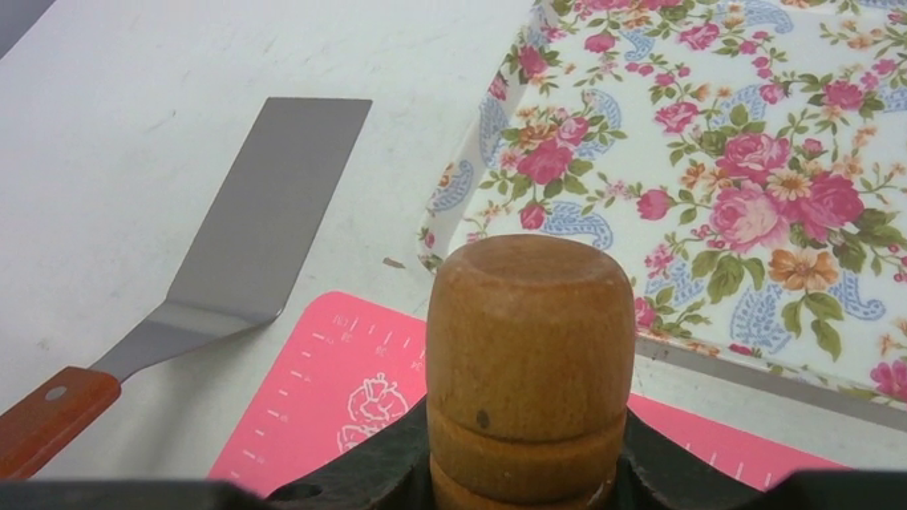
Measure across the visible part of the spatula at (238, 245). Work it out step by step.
True size: about 21.6 cm
Opposite edges: (60, 449), (366, 101)
Size in the image = sqrt((366 - 60)^2 + (449 - 101)^2) = 463 px
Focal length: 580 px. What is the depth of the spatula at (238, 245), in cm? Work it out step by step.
Distance = focal length * true size / size in the image = 580 * 21.6 / 463 = 27.1 cm
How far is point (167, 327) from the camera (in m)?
0.268
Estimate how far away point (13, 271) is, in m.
0.322
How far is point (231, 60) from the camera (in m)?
0.360
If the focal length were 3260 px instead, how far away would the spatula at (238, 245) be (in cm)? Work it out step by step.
Distance = focal length * true size / size in the image = 3260 * 21.6 / 463 = 152.1 cm
